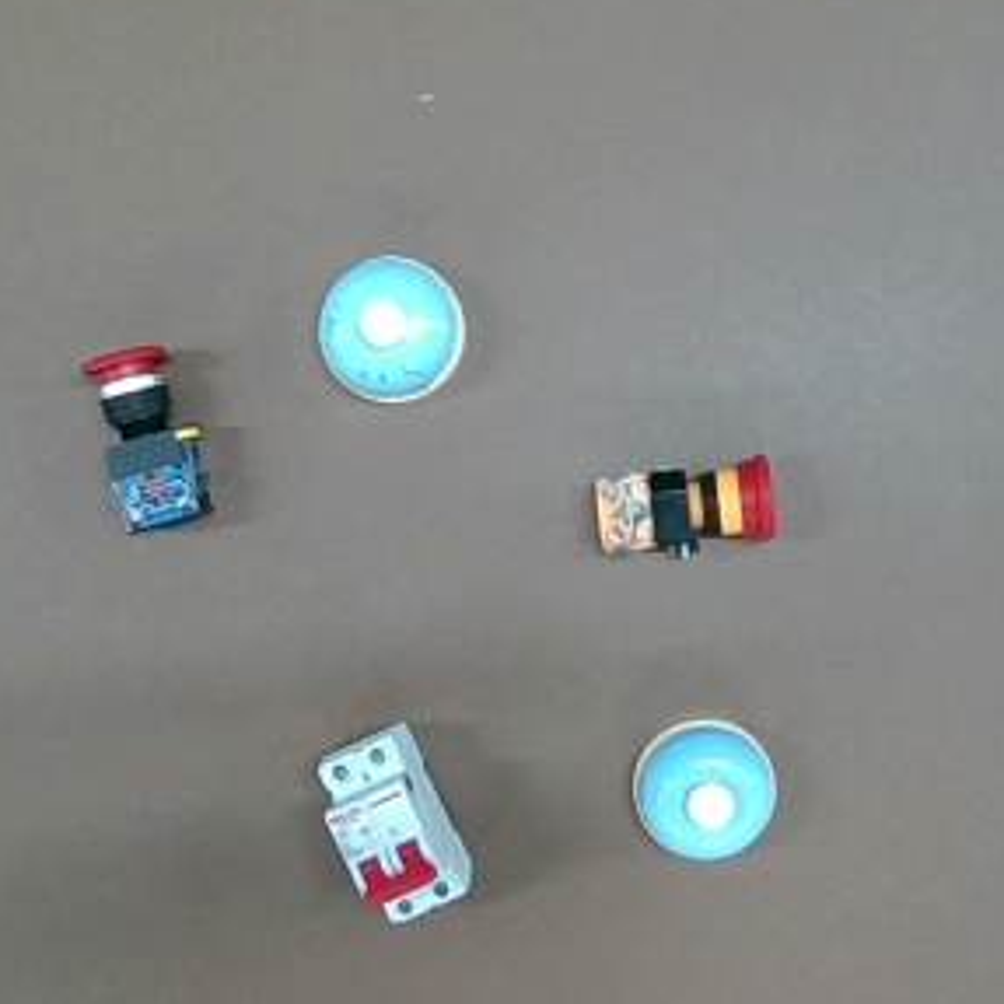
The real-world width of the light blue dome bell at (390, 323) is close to 61 mm.
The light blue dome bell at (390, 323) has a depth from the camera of 574 mm.
